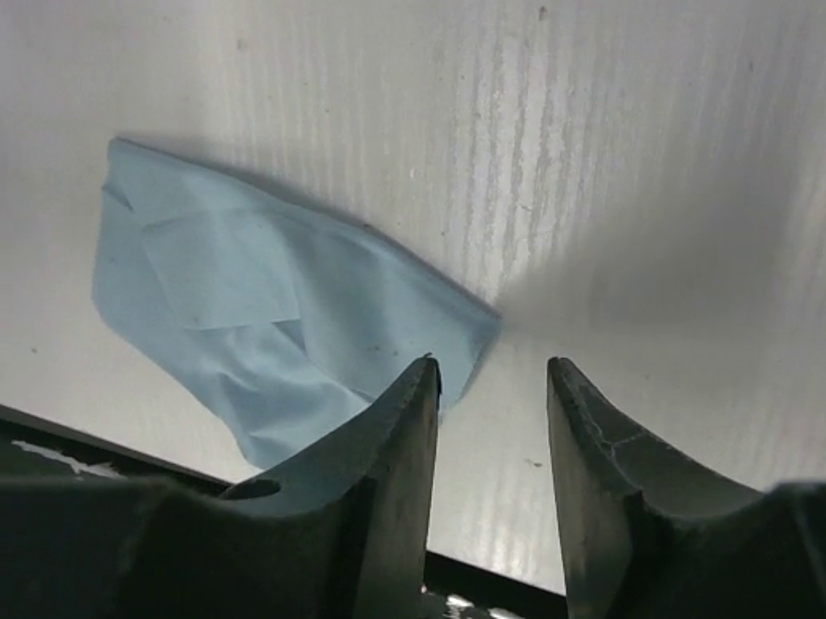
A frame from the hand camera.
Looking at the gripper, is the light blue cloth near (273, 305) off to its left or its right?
Left.

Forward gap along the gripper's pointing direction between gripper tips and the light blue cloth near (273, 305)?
3.9cm.

